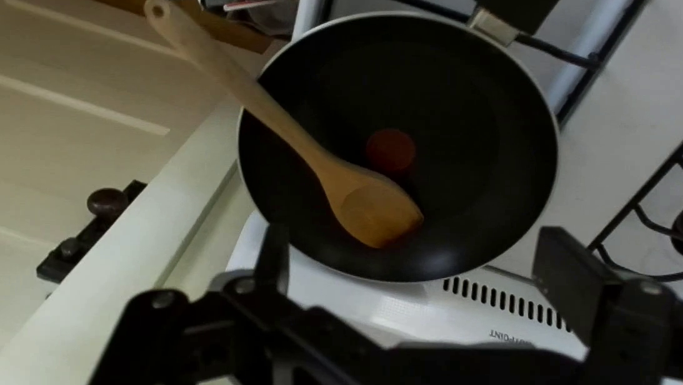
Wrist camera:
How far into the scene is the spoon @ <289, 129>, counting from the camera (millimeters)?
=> 368 millimeters
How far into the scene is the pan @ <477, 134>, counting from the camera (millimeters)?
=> 397 millimeters
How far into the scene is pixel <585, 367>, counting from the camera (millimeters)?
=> 81 millimeters
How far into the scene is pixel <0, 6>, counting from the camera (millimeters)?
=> 1182 millimeters
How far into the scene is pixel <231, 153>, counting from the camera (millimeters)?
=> 741 millimeters
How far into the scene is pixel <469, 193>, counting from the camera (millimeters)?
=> 438 millimeters
